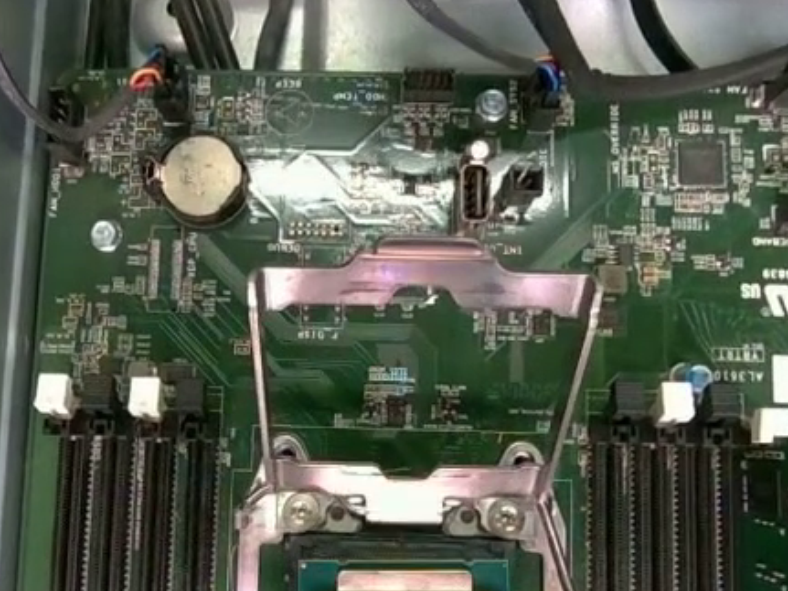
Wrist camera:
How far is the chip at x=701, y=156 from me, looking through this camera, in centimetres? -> 17.7 cm
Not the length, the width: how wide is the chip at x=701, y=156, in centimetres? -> 1.2 cm
